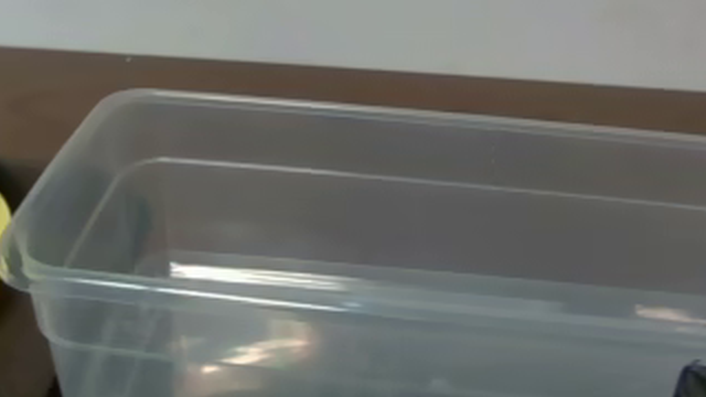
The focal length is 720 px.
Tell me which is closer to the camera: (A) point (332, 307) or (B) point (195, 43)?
(A) point (332, 307)

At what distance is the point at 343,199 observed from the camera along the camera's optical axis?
1.125 feet

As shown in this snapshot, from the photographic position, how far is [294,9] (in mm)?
575

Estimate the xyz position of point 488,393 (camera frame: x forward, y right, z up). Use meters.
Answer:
(0.241, 0.044, -0.064)

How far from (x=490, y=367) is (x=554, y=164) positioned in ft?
0.403

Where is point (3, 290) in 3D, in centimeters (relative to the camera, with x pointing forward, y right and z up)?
(34.3, -17.3, -4.5)

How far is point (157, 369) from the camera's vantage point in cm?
24.6

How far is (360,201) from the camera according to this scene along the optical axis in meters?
0.344

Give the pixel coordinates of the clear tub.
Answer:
(488, 301)

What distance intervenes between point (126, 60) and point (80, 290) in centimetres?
40.6

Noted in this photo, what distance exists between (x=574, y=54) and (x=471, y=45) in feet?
0.281

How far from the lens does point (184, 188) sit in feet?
1.104

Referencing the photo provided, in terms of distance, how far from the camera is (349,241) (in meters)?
0.361

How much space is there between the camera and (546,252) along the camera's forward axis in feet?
1.188

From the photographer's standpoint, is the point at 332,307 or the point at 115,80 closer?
the point at 332,307

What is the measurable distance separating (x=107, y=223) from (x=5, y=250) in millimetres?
79

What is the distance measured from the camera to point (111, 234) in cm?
30.8

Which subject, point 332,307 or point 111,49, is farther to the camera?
point 111,49
